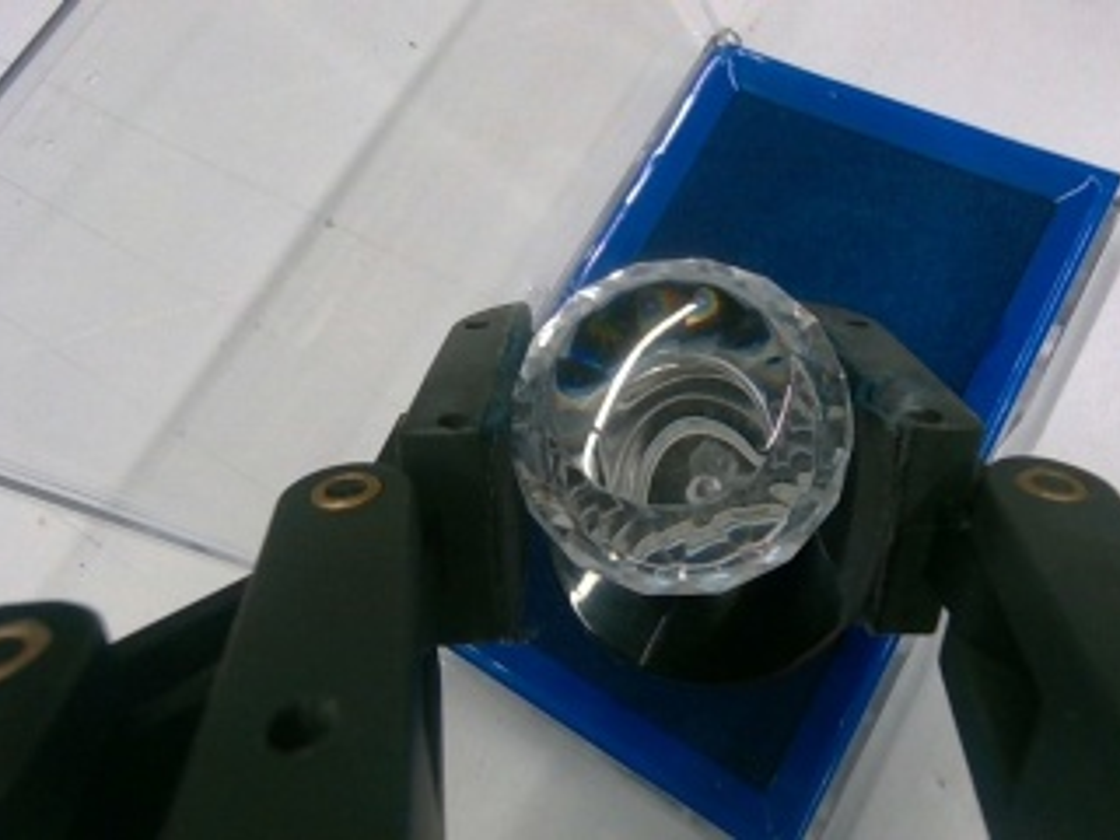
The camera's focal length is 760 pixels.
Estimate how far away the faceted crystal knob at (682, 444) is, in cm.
9.4
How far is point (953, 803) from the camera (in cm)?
12.7
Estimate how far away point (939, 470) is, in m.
0.080
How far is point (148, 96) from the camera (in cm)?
20.8
